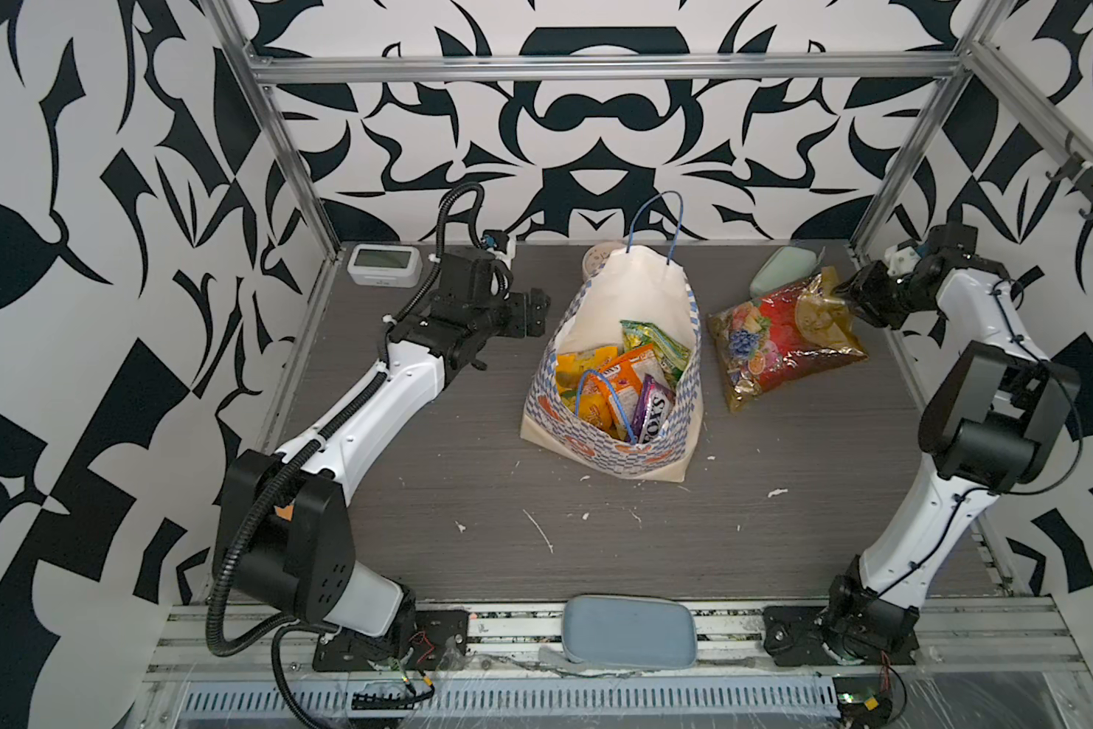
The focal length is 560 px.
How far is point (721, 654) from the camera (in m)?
0.745
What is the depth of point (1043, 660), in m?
0.735
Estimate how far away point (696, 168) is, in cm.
113.7
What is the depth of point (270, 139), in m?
1.034
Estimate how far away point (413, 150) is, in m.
1.107
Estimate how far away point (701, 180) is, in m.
1.159
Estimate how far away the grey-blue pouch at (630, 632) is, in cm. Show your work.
Actual size ≈ 18.3 cm
Edge pixels: (560, 632), (699, 632)
Apparent size = 699 − 560 = 139 px
Distance from the camera = focal length × actual size / apparent size = 560 × 18.3 / 139 = 73.7 cm
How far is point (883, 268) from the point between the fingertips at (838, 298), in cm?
10.7
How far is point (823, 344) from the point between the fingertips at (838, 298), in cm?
10.8
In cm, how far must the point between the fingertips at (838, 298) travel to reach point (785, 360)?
15.7
